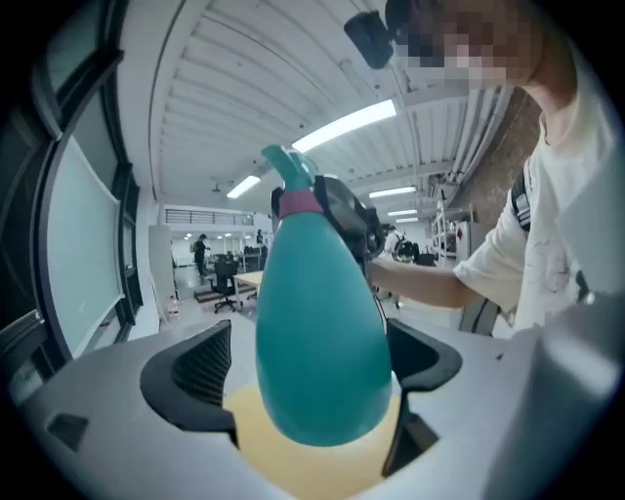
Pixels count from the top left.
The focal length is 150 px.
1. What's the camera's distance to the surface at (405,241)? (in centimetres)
253.5 centimetres
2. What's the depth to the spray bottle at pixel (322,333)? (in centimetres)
5.8 centimetres
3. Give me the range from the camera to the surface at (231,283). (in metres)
2.819 metres
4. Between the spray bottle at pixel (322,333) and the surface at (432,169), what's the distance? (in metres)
3.863 metres
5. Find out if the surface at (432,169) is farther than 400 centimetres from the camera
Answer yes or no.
No
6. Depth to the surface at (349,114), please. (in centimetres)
110.4 centimetres
